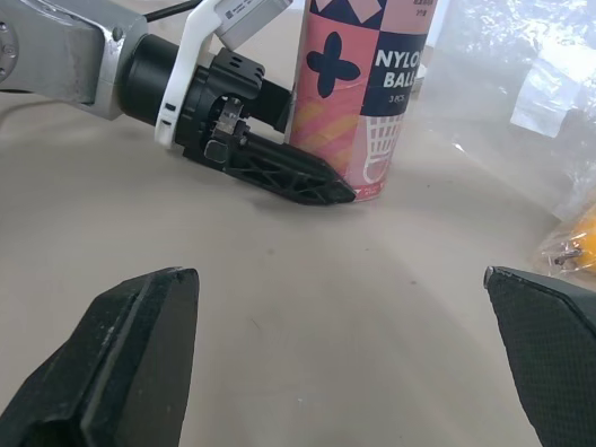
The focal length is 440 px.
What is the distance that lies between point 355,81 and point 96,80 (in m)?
0.14

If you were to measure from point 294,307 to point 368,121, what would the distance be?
0.11 metres

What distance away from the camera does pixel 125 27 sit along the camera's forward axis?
23.3 centimetres

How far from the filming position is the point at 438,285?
21.7 centimetres

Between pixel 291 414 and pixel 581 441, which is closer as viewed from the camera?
pixel 581 441

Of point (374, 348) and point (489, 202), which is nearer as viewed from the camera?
point (374, 348)

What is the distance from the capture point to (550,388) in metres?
0.07

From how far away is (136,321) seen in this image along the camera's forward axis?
6.7 centimetres

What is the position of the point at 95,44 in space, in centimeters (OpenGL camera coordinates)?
(-10.5, 9.3, -23.1)

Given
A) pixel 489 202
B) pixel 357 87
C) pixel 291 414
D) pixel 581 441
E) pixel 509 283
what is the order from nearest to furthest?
pixel 581 441 → pixel 509 283 → pixel 291 414 → pixel 357 87 → pixel 489 202

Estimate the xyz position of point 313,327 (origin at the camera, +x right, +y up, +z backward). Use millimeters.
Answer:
(6, -43, -179)

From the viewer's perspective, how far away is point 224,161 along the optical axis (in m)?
0.25

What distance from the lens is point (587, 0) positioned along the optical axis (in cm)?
31.3

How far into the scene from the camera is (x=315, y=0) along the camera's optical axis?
0.22 m

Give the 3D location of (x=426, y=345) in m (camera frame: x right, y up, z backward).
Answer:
(0.053, -0.051, -0.181)

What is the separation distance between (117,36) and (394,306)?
0.20 meters

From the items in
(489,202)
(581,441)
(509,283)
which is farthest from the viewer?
(489,202)

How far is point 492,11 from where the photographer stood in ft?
1.20

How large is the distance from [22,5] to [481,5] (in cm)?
33.8

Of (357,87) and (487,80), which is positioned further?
(487,80)

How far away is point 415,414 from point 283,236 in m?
0.11

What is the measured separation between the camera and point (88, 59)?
0.768ft

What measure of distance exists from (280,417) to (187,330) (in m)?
0.07
